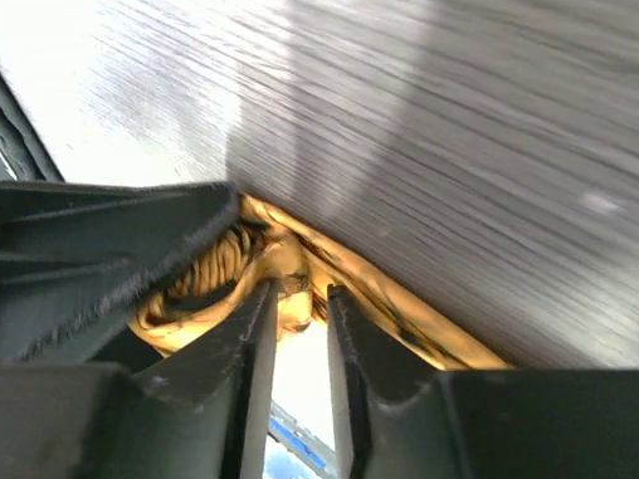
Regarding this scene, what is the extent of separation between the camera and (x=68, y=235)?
0.462ft

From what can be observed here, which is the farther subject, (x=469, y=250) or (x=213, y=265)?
(x=213, y=265)

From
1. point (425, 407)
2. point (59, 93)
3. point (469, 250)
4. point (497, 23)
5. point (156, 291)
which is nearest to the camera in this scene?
point (425, 407)

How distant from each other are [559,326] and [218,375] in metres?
0.073

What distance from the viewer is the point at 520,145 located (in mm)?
83

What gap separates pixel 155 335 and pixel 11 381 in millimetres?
115

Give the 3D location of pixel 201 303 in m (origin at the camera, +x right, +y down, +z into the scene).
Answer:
(-0.035, 0.019, 0.145)

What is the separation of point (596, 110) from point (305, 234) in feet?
0.291

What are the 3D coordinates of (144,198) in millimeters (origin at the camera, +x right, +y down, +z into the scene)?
(-52, -12, 143)

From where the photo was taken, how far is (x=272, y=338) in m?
0.145

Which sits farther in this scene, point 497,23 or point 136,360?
point 136,360

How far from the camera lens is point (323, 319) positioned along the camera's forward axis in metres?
0.175

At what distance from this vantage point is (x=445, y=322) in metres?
0.129

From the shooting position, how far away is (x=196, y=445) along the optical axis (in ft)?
0.203

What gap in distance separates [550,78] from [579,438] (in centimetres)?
5.7

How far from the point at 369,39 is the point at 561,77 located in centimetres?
3.3

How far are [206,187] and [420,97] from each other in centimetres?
7.7

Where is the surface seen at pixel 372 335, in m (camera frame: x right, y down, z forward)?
(0.011, 0.019, 0.100)

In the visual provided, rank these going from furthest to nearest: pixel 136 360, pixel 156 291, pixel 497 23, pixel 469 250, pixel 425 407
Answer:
pixel 136 360, pixel 156 291, pixel 469 250, pixel 497 23, pixel 425 407

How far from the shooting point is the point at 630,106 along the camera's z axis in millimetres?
67

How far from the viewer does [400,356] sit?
9.0 centimetres

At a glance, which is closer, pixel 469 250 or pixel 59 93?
pixel 469 250

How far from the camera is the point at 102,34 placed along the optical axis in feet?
0.496
